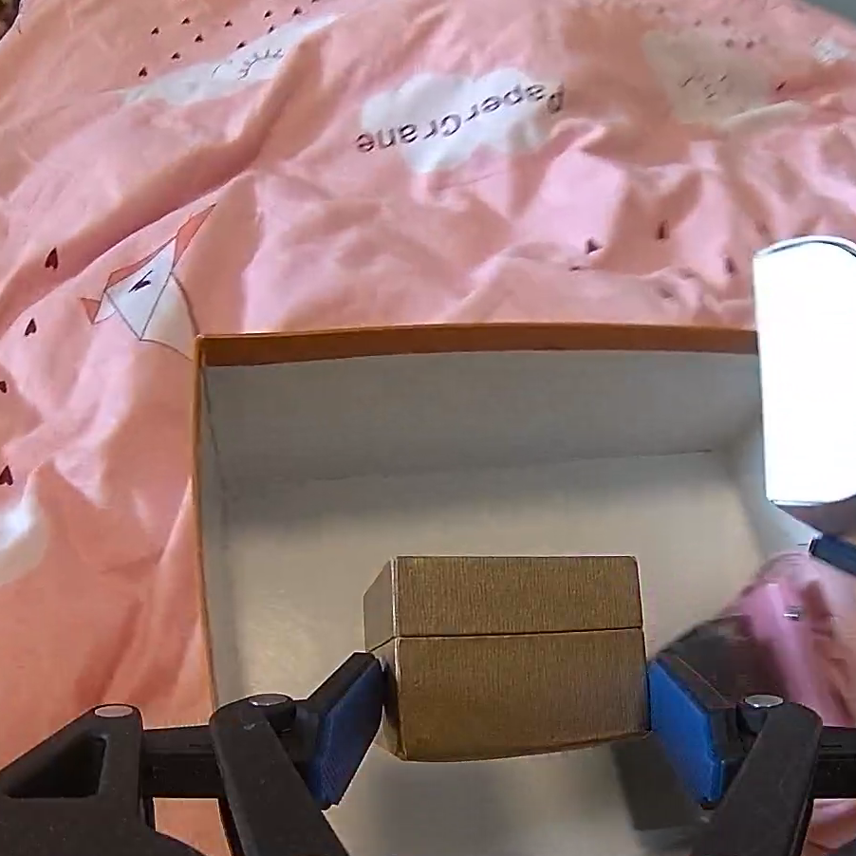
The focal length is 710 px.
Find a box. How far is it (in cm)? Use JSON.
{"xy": [506, 657], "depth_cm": 14.2}
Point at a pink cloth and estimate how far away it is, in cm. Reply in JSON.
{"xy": [236, 130], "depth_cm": 46.2}
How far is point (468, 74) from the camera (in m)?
0.505
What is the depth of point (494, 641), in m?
0.142
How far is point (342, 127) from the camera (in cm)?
49.8
